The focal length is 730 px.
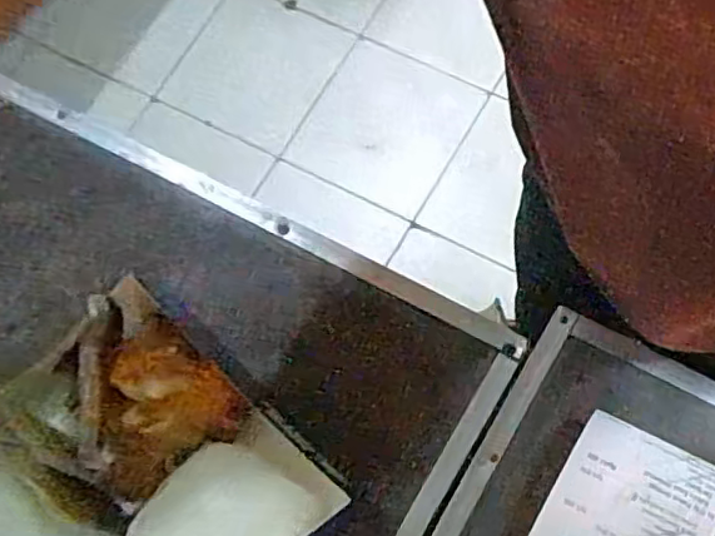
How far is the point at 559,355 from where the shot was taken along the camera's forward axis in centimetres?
40.4

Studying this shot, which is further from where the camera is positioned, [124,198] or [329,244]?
[124,198]

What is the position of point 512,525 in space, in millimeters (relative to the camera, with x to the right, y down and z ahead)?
(83, 140, 381)

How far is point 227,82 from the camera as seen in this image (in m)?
1.570

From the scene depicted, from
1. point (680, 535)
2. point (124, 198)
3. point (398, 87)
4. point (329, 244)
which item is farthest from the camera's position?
point (398, 87)

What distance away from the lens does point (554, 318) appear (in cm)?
41.3

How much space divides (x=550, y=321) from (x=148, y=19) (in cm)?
138.8

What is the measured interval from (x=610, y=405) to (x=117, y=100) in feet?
4.400

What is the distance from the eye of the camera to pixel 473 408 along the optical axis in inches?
16.24

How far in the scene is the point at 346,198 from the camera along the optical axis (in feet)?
4.665

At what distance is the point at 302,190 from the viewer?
145.9 centimetres

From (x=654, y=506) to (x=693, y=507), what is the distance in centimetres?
1.9

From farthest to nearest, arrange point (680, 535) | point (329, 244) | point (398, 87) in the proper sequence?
1. point (398, 87)
2. point (329, 244)
3. point (680, 535)

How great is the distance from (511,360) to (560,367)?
0.097ft

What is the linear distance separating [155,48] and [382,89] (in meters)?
0.435

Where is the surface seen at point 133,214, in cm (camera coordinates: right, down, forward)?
(-13.6, -3.1, 52.8)

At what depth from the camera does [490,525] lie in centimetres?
38.4

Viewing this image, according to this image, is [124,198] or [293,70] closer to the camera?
[124,198]

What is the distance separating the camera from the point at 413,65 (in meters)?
1.496

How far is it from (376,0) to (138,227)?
1.168m

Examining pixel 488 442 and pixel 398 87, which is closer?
pixel 488 442

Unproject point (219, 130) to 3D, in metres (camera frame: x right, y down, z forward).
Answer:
(-0.239, -0.250, 1.532)

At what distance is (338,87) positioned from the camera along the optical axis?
153.0 cm
